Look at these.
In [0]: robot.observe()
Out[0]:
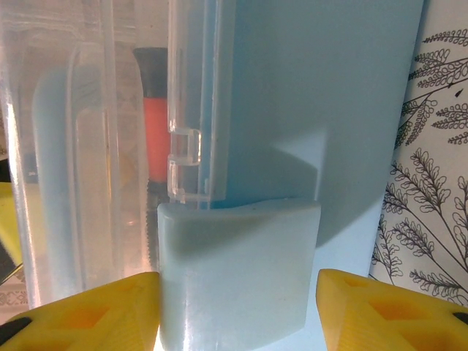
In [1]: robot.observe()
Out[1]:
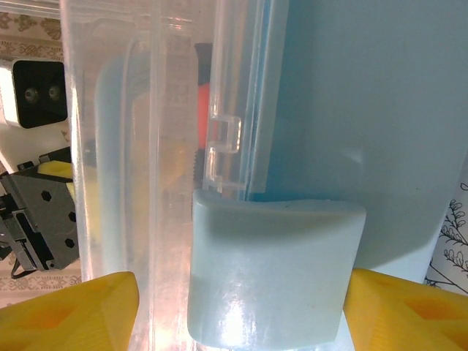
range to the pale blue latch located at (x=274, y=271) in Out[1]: 8.2 cm
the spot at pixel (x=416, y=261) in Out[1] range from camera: 11.0 cm
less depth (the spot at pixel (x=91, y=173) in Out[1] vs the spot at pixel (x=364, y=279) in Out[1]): the spot at pixel (x=364, y=279) in Out[1]
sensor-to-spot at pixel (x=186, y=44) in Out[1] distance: 9.0 cm
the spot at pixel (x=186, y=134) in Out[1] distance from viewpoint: 9.7 cm
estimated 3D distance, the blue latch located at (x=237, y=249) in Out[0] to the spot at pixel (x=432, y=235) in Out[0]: 6.3 cm
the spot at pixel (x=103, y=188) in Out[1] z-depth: 10.3 cm
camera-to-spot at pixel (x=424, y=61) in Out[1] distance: 9.2 cm
